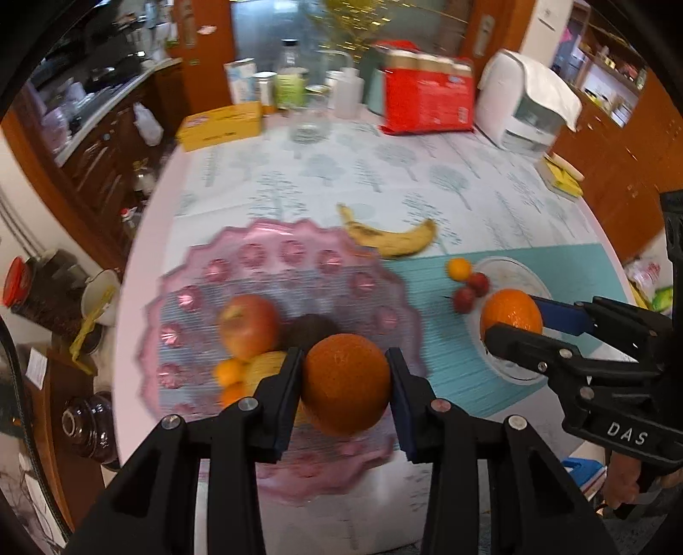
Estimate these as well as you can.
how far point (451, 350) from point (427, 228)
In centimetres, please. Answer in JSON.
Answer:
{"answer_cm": 16.7}
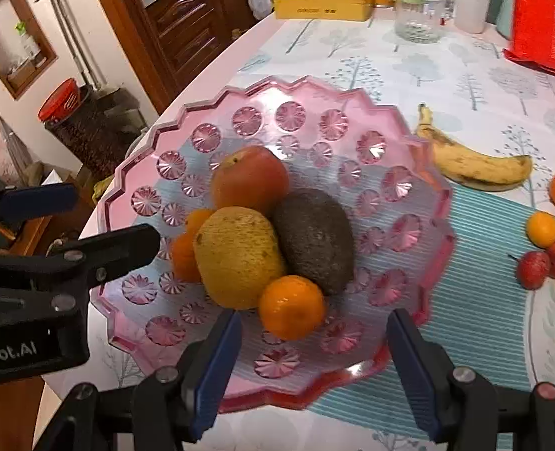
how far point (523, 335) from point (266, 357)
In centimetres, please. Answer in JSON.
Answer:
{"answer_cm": 20.8}
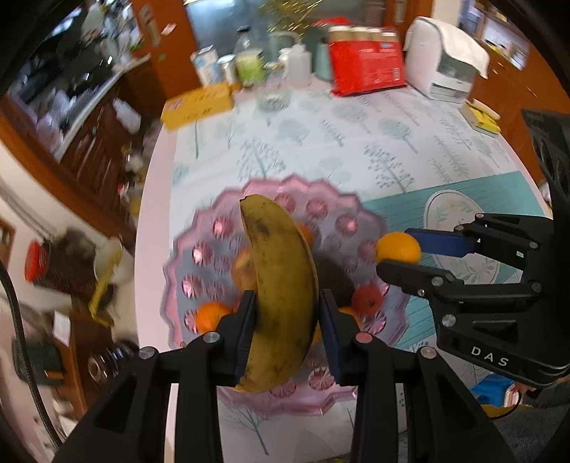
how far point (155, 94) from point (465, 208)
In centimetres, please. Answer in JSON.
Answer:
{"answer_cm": 232.2}
